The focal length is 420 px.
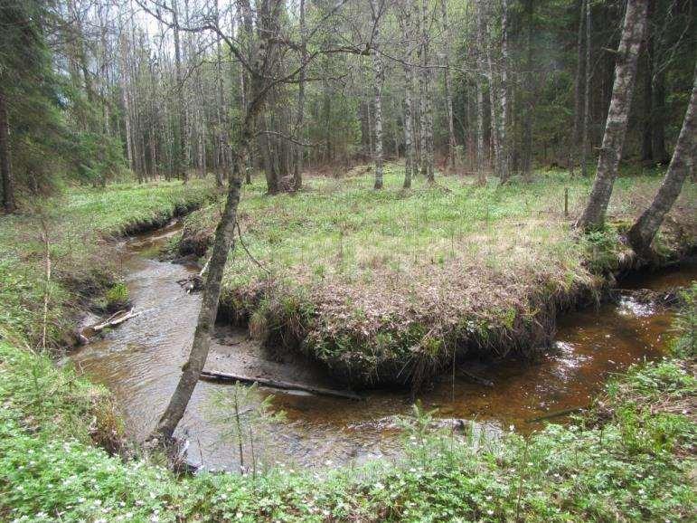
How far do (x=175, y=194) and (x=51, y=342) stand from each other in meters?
16.1

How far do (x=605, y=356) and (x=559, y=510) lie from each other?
490cm

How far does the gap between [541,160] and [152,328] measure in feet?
98.2

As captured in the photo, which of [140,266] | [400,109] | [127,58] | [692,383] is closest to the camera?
[692,383]

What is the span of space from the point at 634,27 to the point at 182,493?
11.9 metres

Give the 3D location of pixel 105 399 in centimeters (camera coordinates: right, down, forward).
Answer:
(-289, 164, 500)

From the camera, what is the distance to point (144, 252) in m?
15.0

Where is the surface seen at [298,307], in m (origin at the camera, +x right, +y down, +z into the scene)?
(-0.89, 0.81, 7.50)

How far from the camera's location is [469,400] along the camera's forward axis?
20.6ft

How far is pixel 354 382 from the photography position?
21.7 ft

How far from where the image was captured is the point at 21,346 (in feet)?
19.8

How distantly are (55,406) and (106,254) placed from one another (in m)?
8.97

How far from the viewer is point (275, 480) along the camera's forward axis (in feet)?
11.9

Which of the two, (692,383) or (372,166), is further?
(372,166)

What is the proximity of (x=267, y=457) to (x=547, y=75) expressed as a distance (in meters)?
26.5

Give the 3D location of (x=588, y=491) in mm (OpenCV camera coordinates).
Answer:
(1960, 1883, 3441)

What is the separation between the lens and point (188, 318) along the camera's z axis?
941cm

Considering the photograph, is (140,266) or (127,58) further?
(127,58)

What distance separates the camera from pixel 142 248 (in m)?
15.6

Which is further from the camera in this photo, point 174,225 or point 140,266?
point 174,225

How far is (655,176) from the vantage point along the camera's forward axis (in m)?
17.2

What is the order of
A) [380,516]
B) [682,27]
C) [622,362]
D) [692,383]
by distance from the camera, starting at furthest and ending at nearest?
[682,27], [622,362], [692,383], [380,516]

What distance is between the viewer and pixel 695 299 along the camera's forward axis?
656cm
